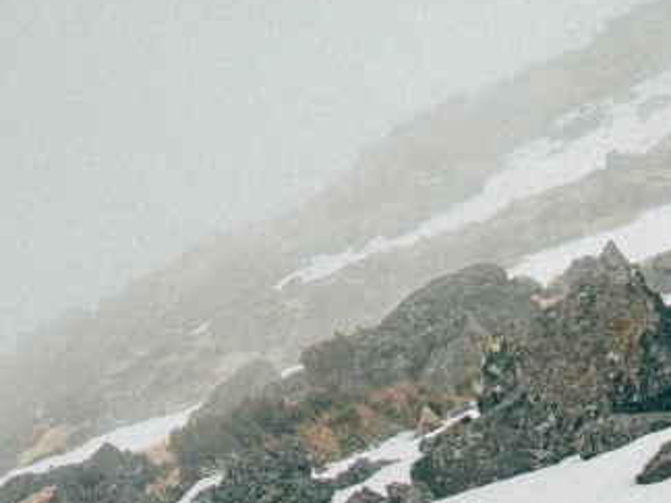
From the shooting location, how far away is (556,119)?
6953 cm

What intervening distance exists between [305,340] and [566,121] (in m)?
31.1

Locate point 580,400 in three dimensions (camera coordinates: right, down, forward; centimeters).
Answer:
(331, 202, 1135)

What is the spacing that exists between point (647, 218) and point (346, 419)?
2703cm

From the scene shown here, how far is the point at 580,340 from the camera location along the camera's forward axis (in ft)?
38.8

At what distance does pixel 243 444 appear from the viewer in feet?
75.2

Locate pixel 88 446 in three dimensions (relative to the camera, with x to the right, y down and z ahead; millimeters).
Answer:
(-10028, 8017, 40279)

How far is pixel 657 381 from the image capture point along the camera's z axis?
35.1ft

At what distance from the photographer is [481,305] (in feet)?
73.3

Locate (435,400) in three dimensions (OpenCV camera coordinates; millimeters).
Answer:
(2175, 3112, 18327)

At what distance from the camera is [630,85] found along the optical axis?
67.9 meters

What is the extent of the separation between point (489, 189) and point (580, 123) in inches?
401

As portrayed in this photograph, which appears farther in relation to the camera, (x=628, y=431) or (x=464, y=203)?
(x=464, y=203)

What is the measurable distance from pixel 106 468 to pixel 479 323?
10989 mm

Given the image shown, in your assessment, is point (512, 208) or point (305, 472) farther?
point (512, 208)

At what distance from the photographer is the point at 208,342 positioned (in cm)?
5338

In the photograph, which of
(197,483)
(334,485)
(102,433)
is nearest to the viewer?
(334,485)

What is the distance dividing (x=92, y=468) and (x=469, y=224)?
33.6 m

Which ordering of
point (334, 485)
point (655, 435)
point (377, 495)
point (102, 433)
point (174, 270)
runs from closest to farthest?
point (655, 435) → point (377, 495) → point (334, 485) → point (102, 433) → point (174, 270)

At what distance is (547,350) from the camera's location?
1227cm

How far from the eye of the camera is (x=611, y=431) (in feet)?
32.9

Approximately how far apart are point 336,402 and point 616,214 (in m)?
29.0

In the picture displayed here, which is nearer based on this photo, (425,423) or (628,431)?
(628,431)
